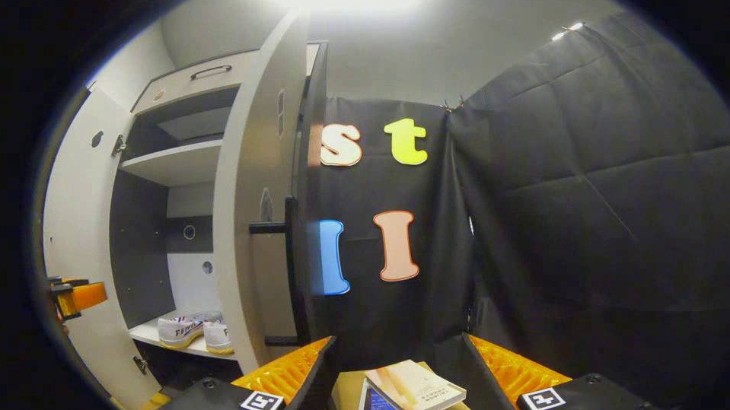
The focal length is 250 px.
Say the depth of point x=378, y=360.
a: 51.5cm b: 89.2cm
b
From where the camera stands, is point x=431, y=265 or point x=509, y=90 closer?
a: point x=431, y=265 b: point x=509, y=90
b
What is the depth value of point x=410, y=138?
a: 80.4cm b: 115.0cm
b
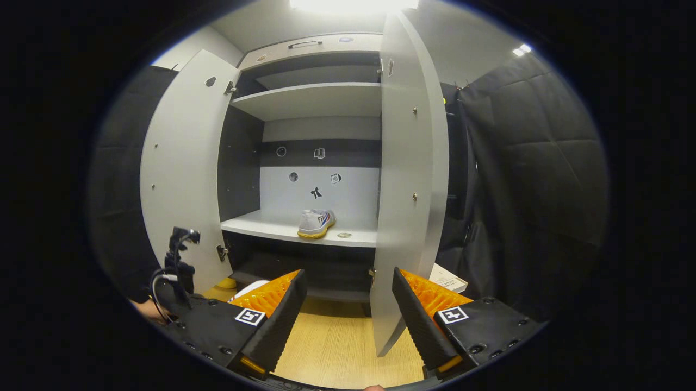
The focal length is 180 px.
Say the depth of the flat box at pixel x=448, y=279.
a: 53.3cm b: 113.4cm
a
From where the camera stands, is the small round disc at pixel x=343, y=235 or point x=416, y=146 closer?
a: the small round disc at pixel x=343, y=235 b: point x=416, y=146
b
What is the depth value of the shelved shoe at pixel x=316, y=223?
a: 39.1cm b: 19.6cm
a
